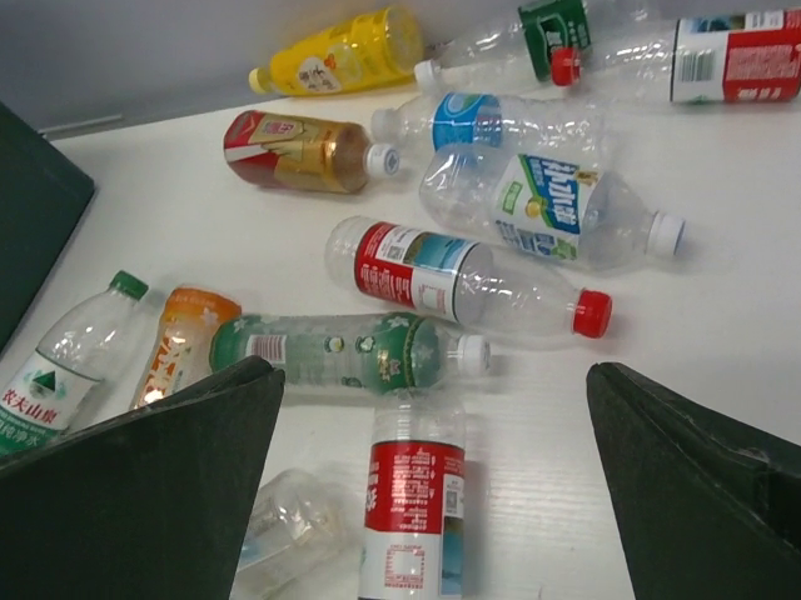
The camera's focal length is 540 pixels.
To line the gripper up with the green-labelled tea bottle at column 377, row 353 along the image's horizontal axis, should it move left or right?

left

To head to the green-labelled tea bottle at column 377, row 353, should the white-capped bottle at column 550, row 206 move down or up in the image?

down

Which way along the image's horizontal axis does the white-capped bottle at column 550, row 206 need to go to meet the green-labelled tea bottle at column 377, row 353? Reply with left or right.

left

